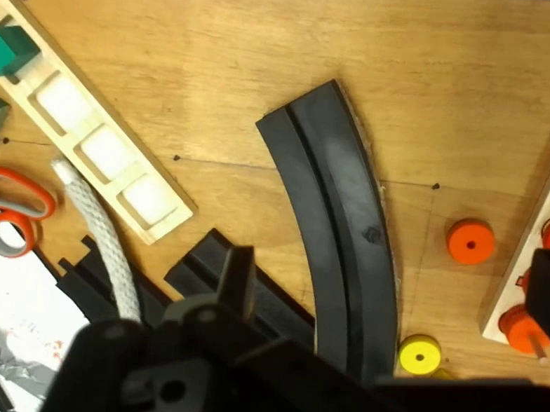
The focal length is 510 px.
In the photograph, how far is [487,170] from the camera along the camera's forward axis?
397mm

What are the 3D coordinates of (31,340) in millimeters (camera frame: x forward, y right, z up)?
(512, -234, -130)

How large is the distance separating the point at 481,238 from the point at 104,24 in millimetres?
340

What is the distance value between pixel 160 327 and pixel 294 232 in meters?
0.323

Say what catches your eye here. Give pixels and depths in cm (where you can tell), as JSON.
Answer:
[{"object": "loose orange disc", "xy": [470, 242], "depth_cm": 41.7}, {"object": "white rope", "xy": [106, 237]}, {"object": "curved black track", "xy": [337, 223], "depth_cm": 39.1}, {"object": "compartment tray", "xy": [77, 118], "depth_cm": 42.7}, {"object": "yellow disc", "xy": [419, 354], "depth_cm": 45.7}]

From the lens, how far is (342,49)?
0.381 m

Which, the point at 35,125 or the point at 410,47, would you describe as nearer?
the point at 410,47

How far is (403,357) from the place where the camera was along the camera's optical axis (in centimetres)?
46.0

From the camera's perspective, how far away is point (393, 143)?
401 mm

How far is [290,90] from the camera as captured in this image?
39.8cm

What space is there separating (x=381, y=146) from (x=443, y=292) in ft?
0.467

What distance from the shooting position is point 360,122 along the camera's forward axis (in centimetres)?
39.8

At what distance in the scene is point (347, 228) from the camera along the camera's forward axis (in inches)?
15.35

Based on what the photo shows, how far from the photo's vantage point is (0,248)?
1.551 feet

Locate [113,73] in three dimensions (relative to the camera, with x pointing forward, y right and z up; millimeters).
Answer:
(414, -128, 105)

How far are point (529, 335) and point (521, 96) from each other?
192mm

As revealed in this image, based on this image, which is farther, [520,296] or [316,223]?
[520,296]
